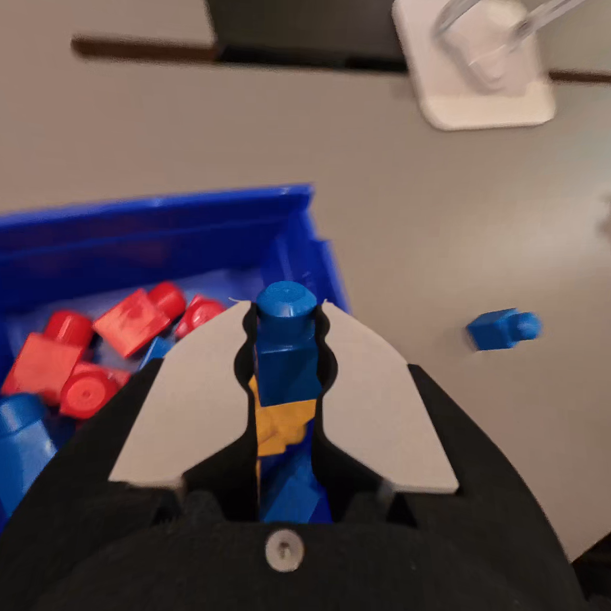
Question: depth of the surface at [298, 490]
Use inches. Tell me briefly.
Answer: The surface at [298, 490] lies at roughly 8.8 inches from the camera.

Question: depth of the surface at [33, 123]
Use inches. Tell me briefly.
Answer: The surface at [33, 123] lies at roughly 9.4 inches from the camera.

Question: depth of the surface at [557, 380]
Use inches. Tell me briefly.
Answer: The surface at [557, 380] lies at roughly 15.7 inches from the camera.

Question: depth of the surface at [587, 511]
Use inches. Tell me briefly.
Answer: The surface at [587, 511] lies at roughly 14.9 inches from the camera.

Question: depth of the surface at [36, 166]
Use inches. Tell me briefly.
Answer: The surface at [36, 166] lies at roughly 9.2 inches from the camera.

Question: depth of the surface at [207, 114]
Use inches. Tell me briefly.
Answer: The surface at [207, 114] lies at roughly 11.5 inches from the camera.

